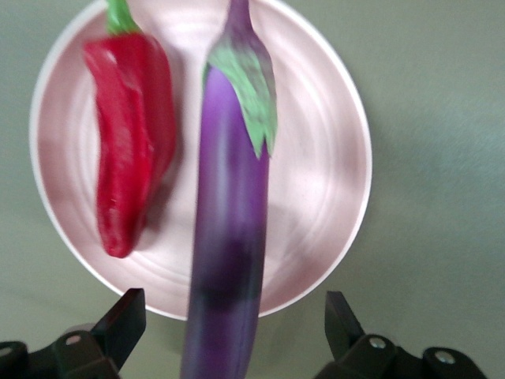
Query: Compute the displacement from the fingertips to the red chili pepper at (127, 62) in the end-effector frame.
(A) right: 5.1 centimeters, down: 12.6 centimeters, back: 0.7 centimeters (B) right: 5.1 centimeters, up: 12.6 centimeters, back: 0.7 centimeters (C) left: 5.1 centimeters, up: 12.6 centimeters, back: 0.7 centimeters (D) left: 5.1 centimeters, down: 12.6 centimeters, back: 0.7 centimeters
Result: C
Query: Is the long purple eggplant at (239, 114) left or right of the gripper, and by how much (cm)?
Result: Right: 0.4 centimeters.
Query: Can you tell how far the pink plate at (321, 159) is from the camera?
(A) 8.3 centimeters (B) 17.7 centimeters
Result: B
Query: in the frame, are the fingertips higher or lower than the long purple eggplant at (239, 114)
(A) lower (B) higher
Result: A
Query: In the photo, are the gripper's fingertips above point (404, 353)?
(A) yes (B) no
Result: A
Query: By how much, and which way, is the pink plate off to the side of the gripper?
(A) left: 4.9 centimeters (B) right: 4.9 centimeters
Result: B
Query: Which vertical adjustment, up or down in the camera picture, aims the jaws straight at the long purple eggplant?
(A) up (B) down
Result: A
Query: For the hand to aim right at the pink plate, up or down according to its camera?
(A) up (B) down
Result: A
